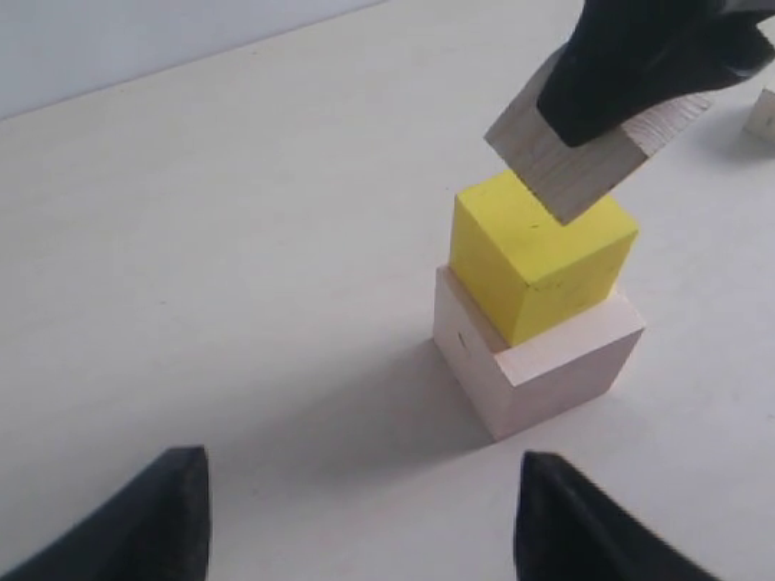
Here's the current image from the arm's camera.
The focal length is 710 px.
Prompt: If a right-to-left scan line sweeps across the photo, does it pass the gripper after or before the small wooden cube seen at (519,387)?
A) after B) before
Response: A

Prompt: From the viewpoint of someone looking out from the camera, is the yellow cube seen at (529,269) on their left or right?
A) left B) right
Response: B

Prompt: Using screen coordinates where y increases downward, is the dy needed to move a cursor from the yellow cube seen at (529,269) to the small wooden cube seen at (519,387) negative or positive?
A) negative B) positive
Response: B

